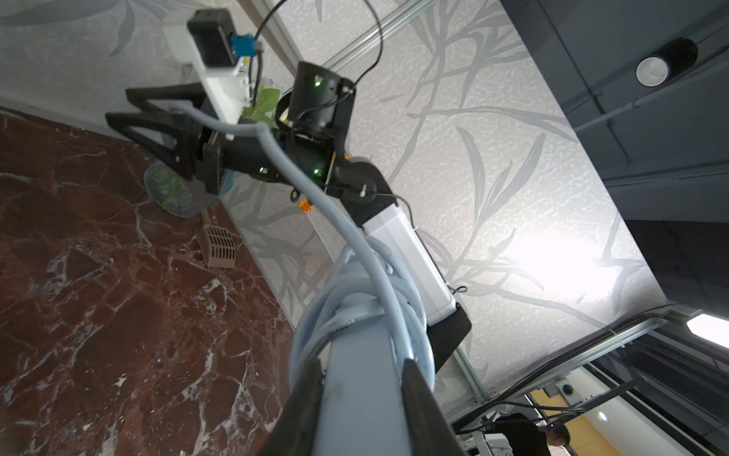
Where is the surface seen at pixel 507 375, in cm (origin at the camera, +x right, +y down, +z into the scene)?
(43.6, 41.9, 77.0)

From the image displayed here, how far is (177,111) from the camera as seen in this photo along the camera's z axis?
0.811 feet

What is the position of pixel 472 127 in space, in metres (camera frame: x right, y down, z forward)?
(0.320, -0.272, 0.746)

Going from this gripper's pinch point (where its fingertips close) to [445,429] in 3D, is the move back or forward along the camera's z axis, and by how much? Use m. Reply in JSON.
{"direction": "back", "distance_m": 0.033}

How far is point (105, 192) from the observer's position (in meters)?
0.431

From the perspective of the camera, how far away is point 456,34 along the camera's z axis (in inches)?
28.97

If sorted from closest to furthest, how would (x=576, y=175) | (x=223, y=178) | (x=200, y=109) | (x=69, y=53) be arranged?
(x=200, y=109)
(x=223, y=178)
(x=69, y=53)
(x=576, y=175)

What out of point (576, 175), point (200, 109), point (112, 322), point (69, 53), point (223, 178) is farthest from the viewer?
point (576, 175)

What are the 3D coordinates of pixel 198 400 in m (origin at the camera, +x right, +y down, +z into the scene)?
(-0.256, 0.253, 0.396)

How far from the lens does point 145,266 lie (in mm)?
429

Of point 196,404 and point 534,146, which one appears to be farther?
point 534,146

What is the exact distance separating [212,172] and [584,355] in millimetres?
973

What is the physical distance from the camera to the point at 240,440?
0.421 metres

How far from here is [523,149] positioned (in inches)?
28.91

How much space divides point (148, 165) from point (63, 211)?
21.6 cm

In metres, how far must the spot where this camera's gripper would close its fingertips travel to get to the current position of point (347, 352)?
0.013

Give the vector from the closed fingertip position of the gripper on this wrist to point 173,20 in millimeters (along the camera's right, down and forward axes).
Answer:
(-140, -193, 93)

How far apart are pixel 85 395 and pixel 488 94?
38.31 inches

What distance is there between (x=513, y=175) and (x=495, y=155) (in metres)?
0.075

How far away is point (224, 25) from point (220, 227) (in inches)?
20.21

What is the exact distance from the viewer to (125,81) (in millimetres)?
469

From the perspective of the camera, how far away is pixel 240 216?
827 millimetres

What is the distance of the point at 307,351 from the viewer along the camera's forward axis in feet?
0.338

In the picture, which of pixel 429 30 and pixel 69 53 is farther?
pixel 429 30

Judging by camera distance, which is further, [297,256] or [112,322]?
[297,256]

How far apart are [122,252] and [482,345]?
2.900ft

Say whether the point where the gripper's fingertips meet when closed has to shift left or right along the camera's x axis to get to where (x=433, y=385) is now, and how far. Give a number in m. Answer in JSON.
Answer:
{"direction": "right", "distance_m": 0.029}
